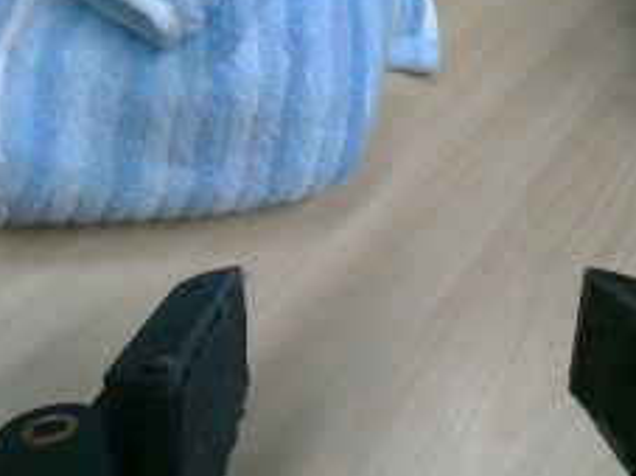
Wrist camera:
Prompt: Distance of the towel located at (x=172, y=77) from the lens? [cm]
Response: about 14.4 cm

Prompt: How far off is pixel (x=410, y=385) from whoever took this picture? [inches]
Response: about 6.5 in

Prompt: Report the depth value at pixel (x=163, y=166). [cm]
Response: about 15.0 cm

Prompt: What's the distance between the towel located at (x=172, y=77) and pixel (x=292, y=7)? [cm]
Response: about 3.5 cm

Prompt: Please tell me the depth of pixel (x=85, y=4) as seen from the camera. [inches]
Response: about 5.9 in

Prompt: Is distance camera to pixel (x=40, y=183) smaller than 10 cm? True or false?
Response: false

